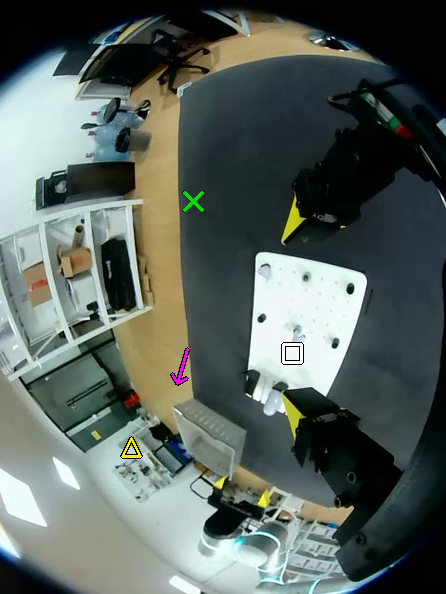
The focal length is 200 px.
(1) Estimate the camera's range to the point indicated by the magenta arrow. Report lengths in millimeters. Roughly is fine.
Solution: 2402 millimetres
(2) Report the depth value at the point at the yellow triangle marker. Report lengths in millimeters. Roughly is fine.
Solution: 3195 millimetres
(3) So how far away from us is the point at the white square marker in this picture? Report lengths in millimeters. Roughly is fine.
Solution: 294 millimetres
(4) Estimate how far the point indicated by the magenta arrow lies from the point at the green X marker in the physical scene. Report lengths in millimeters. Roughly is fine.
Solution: 2431 millimetres
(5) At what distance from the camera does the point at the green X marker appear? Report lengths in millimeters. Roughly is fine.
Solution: 317 millimetres
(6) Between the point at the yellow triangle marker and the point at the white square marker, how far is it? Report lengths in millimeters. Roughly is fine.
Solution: 4573 millimetres
